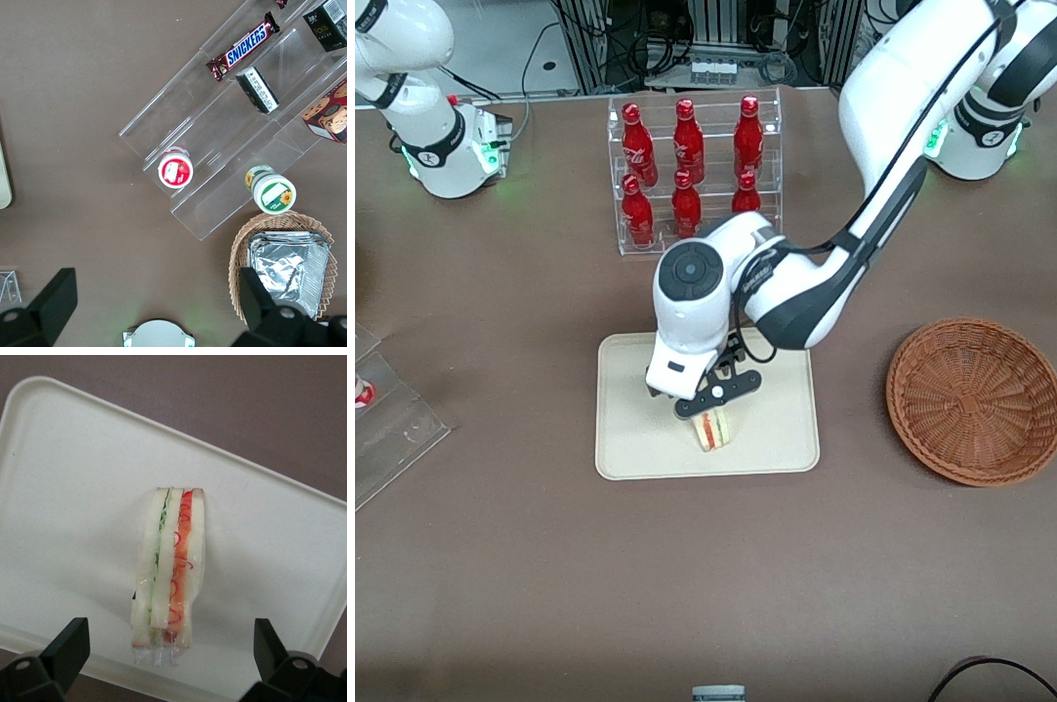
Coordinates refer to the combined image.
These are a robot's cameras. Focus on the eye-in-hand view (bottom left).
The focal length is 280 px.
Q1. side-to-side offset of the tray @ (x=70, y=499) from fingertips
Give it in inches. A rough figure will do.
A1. 4 inches left.

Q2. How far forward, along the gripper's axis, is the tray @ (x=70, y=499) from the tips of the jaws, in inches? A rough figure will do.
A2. About 5 inches.

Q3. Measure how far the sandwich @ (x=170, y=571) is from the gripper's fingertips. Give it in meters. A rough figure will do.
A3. About 0.05 meters.

